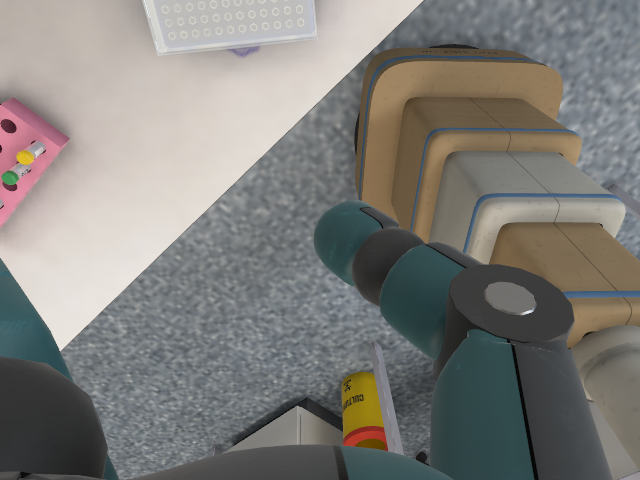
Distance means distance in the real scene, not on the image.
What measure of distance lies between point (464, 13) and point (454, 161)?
568mm

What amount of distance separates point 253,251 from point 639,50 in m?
1.358

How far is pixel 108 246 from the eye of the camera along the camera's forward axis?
499mm

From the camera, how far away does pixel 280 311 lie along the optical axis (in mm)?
1780

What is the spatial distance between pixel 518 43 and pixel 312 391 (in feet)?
5.372

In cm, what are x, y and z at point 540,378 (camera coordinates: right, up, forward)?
(4.7, -2.9, 9.3)

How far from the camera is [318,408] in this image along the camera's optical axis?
2104 mm

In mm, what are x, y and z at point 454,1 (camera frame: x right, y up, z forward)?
(363, 643, 1180)

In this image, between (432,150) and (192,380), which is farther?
(192,380)

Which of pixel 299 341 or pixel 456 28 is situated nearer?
pixel 456 28

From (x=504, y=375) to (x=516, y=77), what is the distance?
3.916ft

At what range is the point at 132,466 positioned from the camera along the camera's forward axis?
2.359 meters

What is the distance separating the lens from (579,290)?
1.973ft

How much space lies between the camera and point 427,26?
1.211 meters

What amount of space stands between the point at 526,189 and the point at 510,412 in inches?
30.38

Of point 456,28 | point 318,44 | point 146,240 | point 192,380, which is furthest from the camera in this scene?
point 192,380

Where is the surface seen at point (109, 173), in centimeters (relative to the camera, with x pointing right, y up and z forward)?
(-21.6, 6.8, 44.9)

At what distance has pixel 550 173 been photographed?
0.834 m

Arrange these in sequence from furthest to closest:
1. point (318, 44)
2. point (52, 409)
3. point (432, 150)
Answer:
point (432, 150), point (318, 44), point (52, 409)

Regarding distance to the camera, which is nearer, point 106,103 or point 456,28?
point 106,103

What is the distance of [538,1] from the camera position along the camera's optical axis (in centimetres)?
118.9

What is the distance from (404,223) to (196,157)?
2.494 ft

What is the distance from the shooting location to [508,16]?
1.207m
